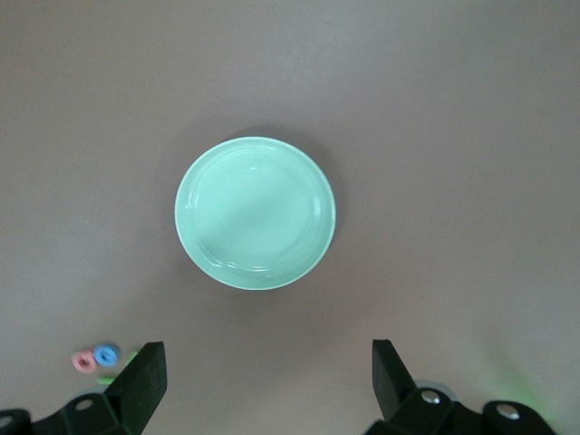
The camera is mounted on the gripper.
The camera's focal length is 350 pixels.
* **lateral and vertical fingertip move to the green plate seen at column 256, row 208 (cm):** left by 3.2 / up by 3.9
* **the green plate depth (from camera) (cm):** 45.4
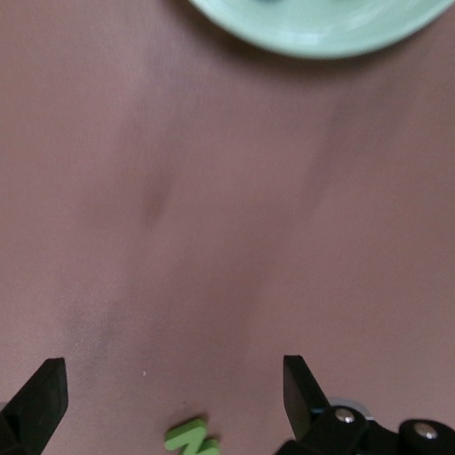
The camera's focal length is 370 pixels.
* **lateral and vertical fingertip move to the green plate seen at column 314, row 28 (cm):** right by 7.3 / up by 16.3
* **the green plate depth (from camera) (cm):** 19.6
